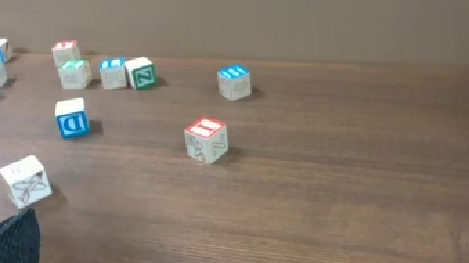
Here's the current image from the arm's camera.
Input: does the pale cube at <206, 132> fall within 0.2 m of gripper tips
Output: No
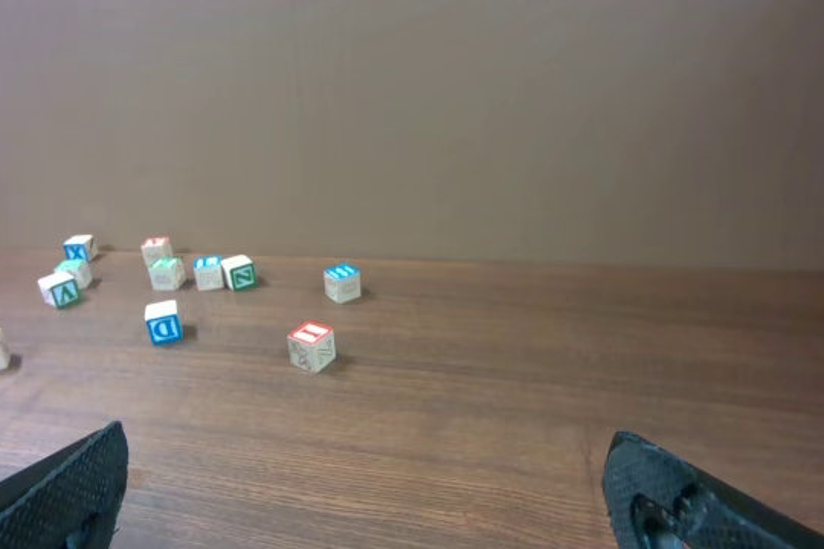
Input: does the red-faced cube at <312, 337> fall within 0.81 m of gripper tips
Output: Yes
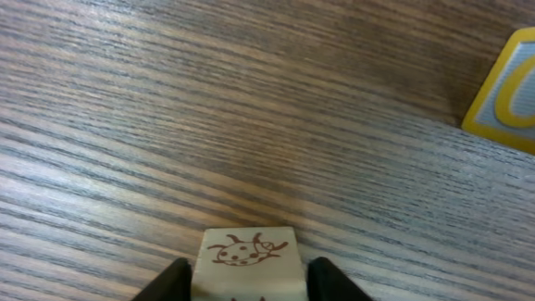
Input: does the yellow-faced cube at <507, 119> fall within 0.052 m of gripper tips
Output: No
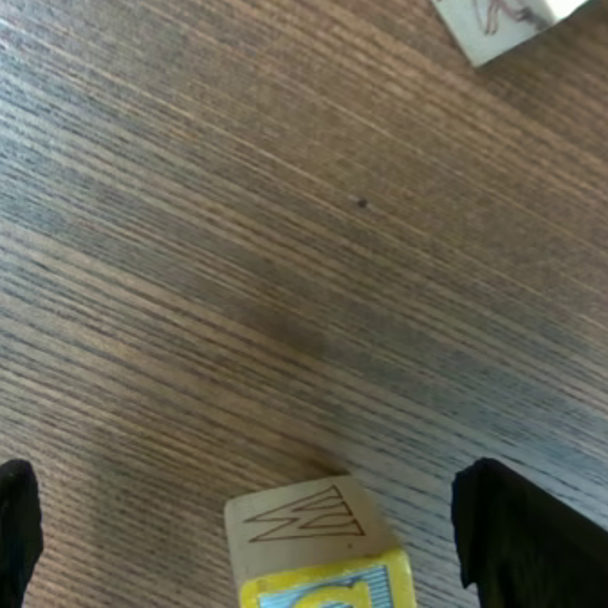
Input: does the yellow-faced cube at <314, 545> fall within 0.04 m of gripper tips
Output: Yes
